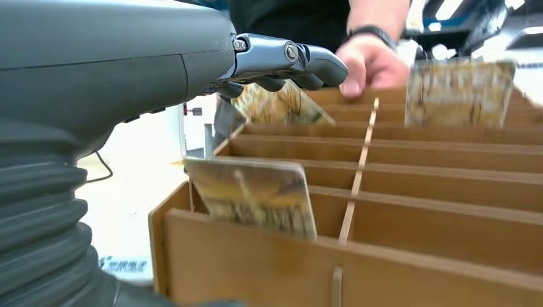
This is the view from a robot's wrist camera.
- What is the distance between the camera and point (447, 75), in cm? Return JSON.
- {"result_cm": 13.8}
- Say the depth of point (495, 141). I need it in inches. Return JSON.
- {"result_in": 5.4}
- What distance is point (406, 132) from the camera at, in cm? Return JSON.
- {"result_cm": 14.8}
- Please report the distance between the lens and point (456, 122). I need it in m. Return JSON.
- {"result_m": 0.144}
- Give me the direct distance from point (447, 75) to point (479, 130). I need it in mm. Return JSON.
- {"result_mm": 32}
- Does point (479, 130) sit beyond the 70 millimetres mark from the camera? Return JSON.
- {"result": true}
